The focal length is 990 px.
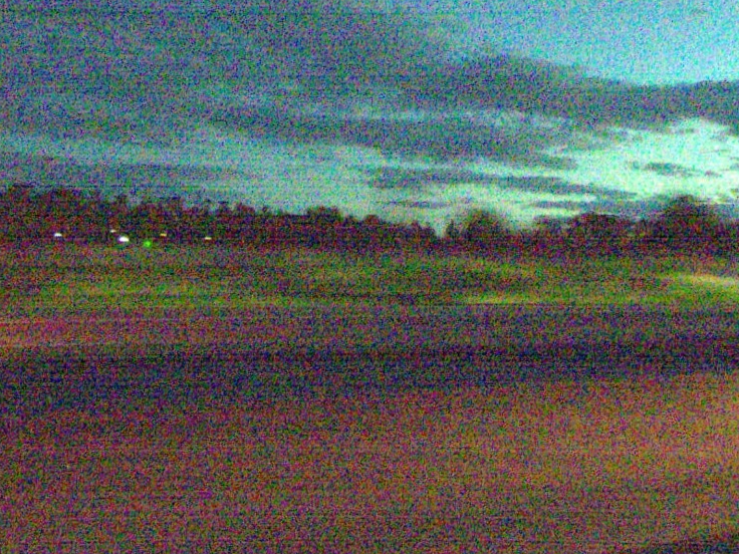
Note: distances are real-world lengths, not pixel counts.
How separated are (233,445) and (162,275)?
22635mm

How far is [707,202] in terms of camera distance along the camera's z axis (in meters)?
49.1

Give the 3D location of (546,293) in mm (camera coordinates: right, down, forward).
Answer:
(5269, 449, 29702)

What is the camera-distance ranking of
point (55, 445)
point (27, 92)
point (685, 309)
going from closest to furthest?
point (55, 445) < point (27, 92) < point (685, 309)

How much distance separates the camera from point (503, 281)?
31395 millimetres

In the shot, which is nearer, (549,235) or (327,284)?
(327,284)

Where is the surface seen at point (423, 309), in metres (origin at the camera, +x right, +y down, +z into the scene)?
(1.27, 0.76, 24.00)

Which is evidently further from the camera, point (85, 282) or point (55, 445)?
point (85, 282)

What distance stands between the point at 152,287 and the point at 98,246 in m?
2.47

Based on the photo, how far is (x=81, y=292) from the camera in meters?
23.9

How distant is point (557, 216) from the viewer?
4551cm

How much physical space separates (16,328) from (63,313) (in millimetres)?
3196

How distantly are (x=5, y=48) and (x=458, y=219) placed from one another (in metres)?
30.3

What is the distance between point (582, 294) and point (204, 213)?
14.5 metres

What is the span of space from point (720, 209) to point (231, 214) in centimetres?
2442

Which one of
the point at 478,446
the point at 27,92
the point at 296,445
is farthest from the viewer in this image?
the point at 27,92

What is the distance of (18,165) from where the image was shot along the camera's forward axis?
14.5 meters

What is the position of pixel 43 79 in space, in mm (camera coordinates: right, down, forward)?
(-4921, -2854, 14672)

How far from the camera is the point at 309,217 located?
3935 centimetres

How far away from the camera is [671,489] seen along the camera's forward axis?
5225mm

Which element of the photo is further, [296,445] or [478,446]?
[478,446]

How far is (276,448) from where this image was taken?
13.6ft

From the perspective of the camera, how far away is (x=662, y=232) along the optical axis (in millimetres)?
48526
